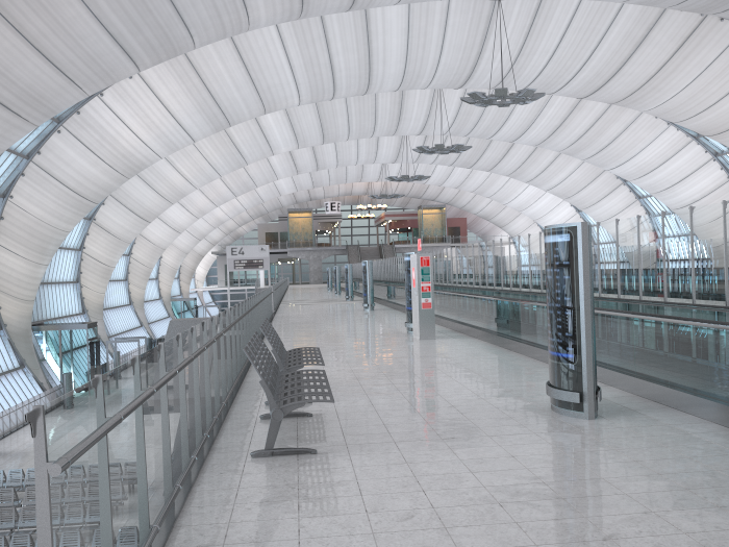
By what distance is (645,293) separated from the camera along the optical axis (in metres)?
14.0

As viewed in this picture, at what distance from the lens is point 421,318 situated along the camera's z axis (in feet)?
63.8

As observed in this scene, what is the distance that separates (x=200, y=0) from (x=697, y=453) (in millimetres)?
26380

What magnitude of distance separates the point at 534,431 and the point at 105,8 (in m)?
24.3

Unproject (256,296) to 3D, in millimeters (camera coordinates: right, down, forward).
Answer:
(-2474, 527, 21540)

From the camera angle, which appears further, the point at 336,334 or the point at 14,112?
the point at 14,112

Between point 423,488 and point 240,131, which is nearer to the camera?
point 423,488

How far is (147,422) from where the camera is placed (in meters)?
5.55

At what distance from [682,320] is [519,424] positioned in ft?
6.52

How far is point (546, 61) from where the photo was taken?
48623mm

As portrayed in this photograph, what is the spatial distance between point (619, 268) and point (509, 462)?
29.0 ft

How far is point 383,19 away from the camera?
4443 cm

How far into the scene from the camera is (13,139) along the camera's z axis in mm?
32744

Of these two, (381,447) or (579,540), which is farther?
(381,447)

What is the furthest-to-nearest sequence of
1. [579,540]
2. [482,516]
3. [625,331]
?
[625,331] > [482,516] > [579,540]

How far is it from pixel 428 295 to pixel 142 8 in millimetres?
15467

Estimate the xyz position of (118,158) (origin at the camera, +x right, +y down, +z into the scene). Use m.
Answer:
(-12.50, -5.84, 47.93)

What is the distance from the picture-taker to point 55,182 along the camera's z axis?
46.6 meters

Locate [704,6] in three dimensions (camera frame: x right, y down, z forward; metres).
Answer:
(13.53, -10.62, 35.90)

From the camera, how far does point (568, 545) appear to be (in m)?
4.83

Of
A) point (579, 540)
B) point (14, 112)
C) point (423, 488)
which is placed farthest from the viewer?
point (14, 112)

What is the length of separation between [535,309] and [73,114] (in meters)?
34.4

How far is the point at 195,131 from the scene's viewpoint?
163ft
